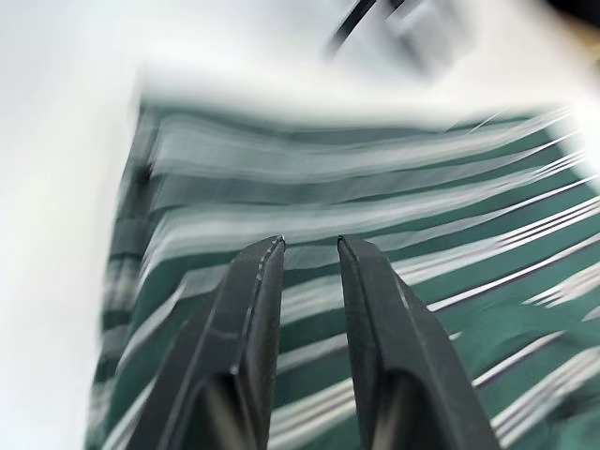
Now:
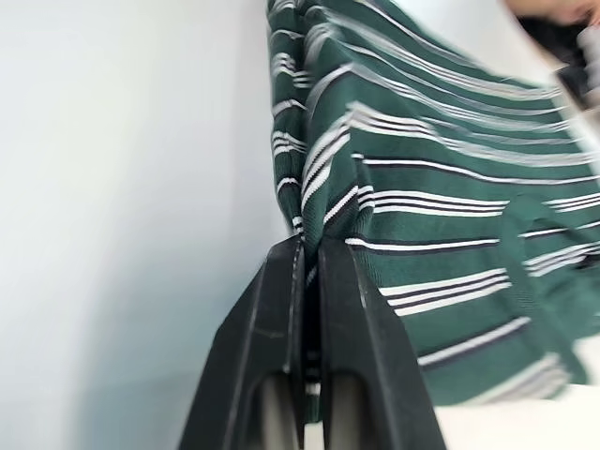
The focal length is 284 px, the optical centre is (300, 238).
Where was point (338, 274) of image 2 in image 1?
on the gripper
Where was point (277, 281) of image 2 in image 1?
on the gripper
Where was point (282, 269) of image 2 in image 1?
on the gripper
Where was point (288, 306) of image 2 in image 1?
on the gripper
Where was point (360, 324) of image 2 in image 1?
on the gripper
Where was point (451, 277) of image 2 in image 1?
out of view
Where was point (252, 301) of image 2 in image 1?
on the gripper
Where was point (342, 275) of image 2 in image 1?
on the gripper
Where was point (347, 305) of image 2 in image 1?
on the gripper
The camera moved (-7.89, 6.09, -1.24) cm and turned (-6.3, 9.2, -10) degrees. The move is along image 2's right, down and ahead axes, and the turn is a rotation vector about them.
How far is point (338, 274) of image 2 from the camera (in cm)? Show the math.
Match in image 1: it moves with the camera, so can't triangulate
Estimated depth ≈ 6.8 cm
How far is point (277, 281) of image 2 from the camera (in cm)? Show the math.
Match in image 1: it moves with the camera, so can't triangulate
Estimated depth ≈ 6.6 cm
